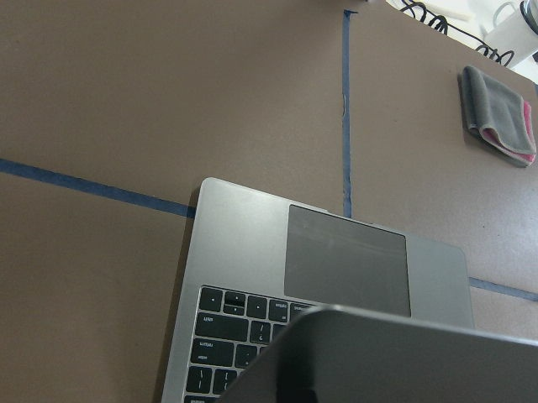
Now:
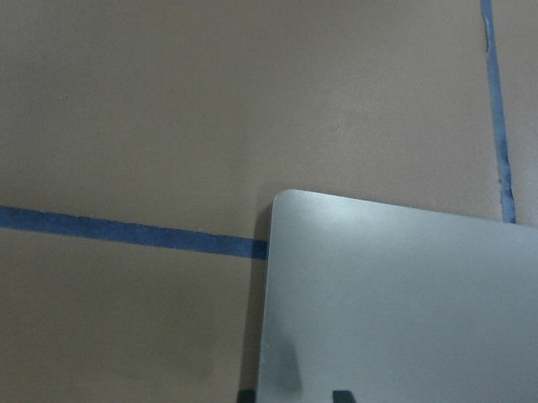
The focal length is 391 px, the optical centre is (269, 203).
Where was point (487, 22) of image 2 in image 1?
[345, 98]
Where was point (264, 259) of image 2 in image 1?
[193, 217]
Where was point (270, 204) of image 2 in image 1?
[200, 185]
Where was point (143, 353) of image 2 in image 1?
[113, 263]
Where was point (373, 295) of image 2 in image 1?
[259, 245]
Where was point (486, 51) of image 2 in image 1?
[342, 115]
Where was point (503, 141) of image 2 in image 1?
[348, 169]
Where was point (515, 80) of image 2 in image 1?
[359, 134]
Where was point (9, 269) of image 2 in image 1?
[32, 203]
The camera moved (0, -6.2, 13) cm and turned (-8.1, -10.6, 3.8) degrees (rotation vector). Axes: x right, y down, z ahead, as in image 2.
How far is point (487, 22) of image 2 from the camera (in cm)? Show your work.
Same point in image 1: (345, 98)
Lens distortion: small
Without the rotation = (345, 98) rotated by (8.1, 10.6, -3.8) degrees = (420, 20)
Parallax in x = 420 - 487 = -67 px
Pixels from centre = 420 - 269 = 151 px
Depth = (focal length · move right - pixels from centre · move ahead) / parallax = (391 · 0 - 151 · 13) / (-67) = (0 - 1963) / (-67) = -1963 / (-67) = 29.3 cm
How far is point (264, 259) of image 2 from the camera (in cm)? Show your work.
Same point in image 1: (193, 217)
Lens distortion: small
Without the rotation = (193, 217) rotated by (8.1, 10.6, -3.8) degrees = (265, 164)
Parallax in y = 164 - 259 = -95 px
Pixels from centre = 164 - 203 = -39 px
Depth = (focal length · move down - pixels from centre · move ahead) / parallax = (391 · (-6.2) - (-39) · 13) / (-95) = (-2424.2 - (-507)) / (-95) = -1917.2 / (-95) = 20.2 cm
